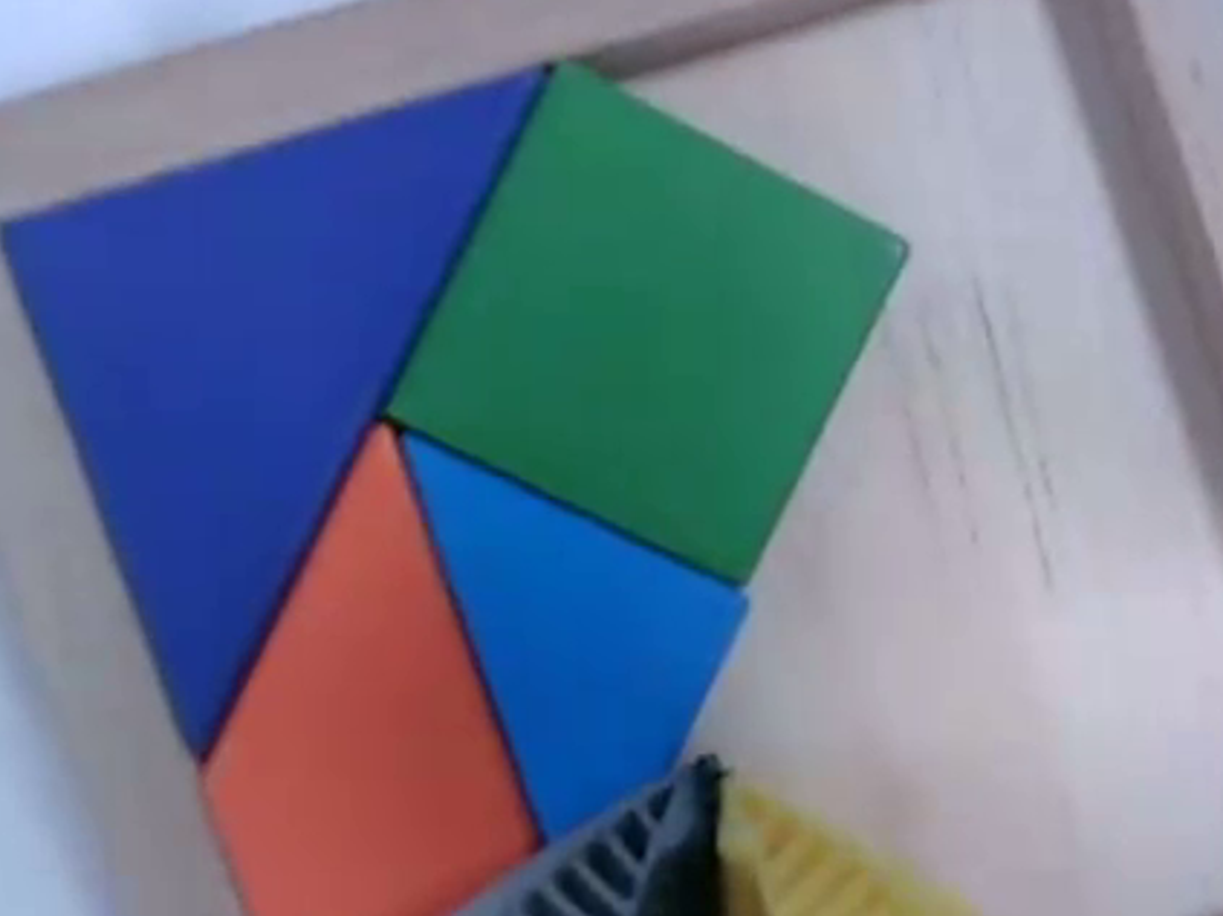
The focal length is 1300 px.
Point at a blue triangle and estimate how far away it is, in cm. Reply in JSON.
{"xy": [229, 307], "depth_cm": 11.3}
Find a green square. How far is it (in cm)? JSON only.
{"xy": [654, 316], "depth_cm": 11.7}
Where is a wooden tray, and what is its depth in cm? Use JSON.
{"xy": [1091, 645], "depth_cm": 13.1}
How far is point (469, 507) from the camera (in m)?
0.12
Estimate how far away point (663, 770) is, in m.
0.12
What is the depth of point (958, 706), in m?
0.13
